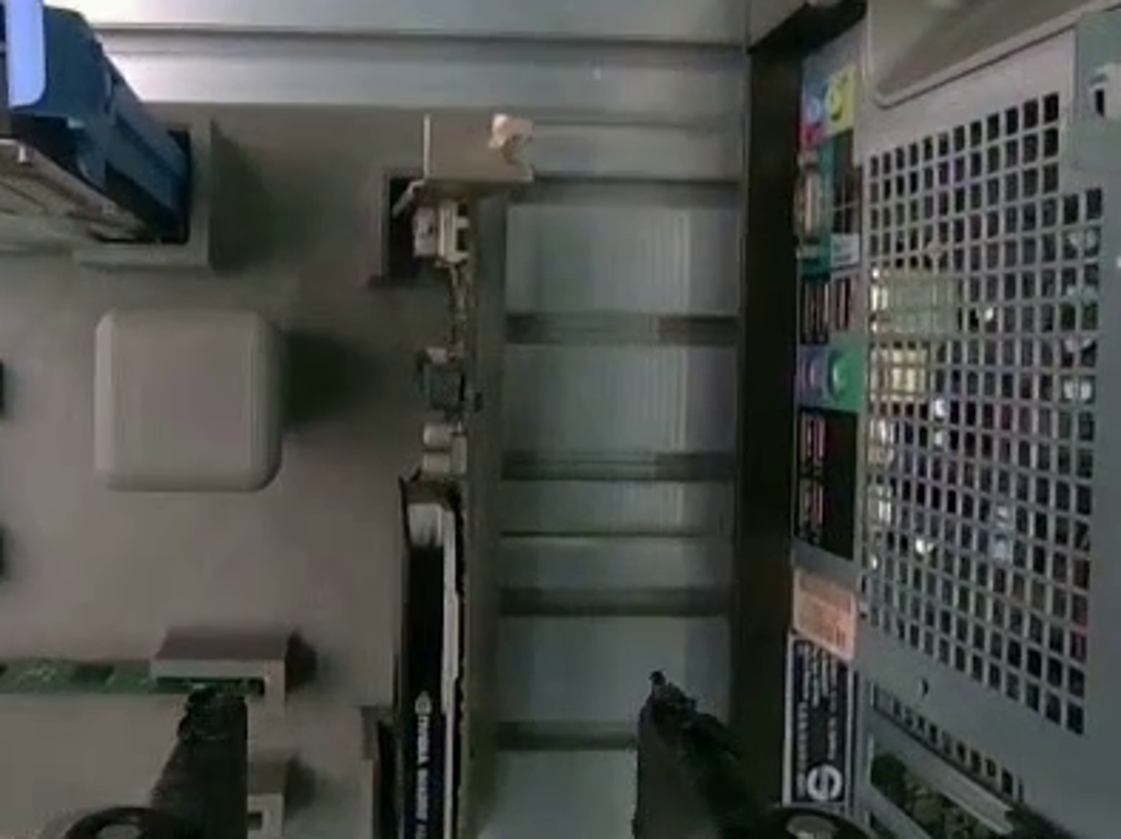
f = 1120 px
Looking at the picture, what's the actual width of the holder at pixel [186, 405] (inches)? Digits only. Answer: 1.2
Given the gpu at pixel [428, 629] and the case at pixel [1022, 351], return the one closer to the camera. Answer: case
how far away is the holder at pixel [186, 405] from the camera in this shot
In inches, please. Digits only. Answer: 6.9
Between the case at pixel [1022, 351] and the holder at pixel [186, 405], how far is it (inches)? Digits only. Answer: 5.9
